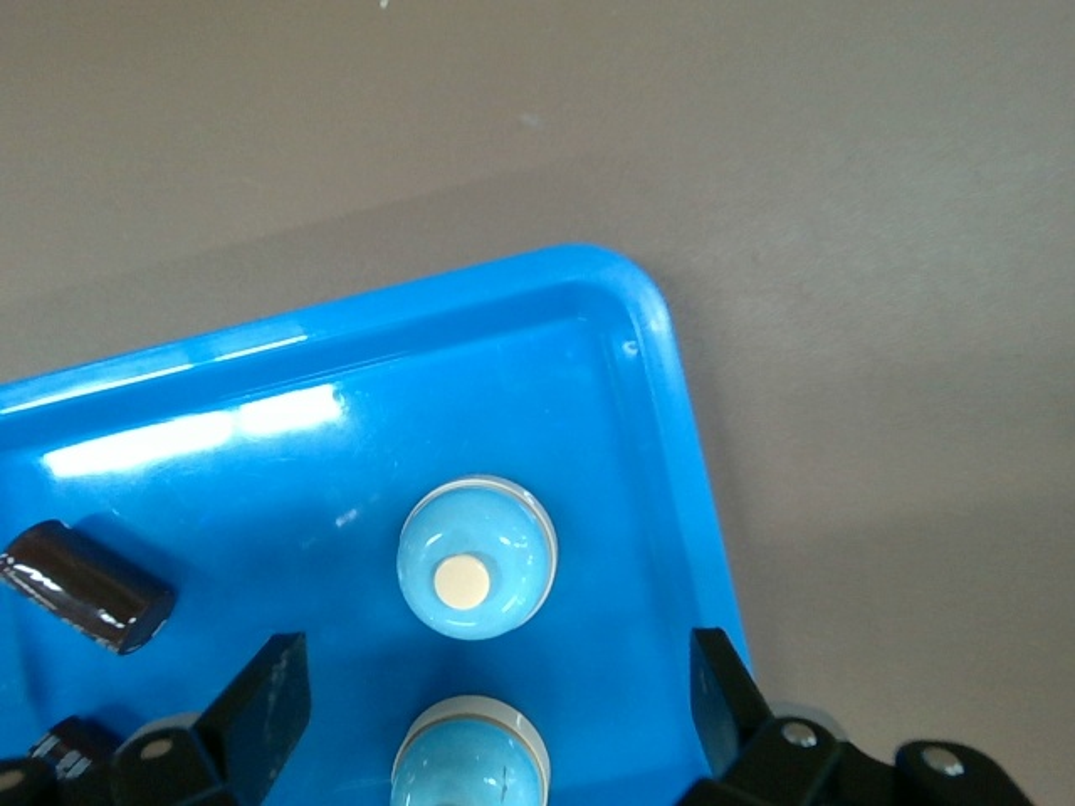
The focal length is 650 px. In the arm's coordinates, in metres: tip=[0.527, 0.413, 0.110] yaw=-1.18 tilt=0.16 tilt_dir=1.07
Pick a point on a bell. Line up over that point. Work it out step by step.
Bell: at (476, 556)
Going straight down, the gripper lands at: (531, 571)
Offset right in the picture ≈ -0.019 m
Offset up in the picture ≈ 0.007 m
Picture right, in the arm's axes = (cos(yaw), sin(yaw)) = (cos(-1.18), sin(-1.18)) = (0.381, -0.925)
Picture up, in the arm's axes = (-sin(yaw), cos(yaw)) = (0.925, 0.381)
Move = offset right × picture right + offset up × picture up = -0.019 × (0.381, -0.925) + 0.007 × (0.925, 0.381) = (-0.001, 0.020) m
New position = tip + move = (0.527, 0.413) + (-0.001, 0.020) = (0.526, 0.433) m
Length of the move = √((-0.001)² + 0.020²) = 0.02002 m
Lined up before the move (within 0.02 m)? 0.02002 ≥ 0.02, so no
